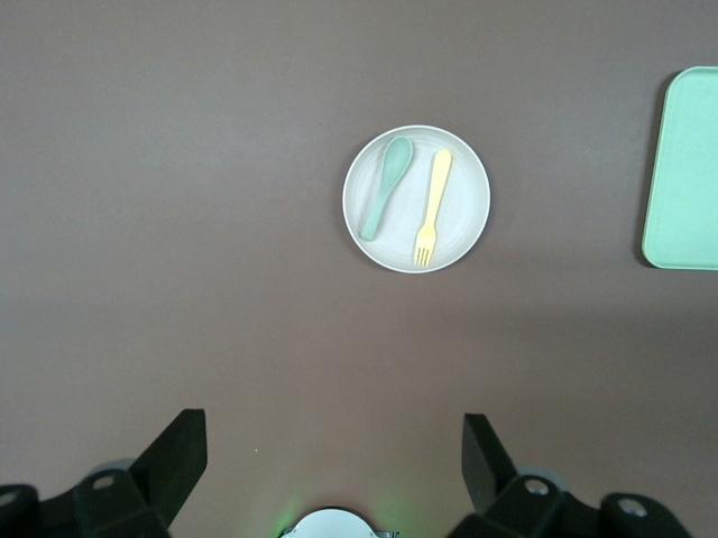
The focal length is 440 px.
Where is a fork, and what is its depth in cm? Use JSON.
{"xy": [442, 159], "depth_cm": 59.2}
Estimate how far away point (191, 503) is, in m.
0.718
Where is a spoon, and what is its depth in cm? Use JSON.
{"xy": [399, 150], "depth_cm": 58.6}
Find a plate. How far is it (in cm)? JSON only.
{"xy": [462, 215], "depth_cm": 61.1}
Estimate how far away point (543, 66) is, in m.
0.573
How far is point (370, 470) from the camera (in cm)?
69.2
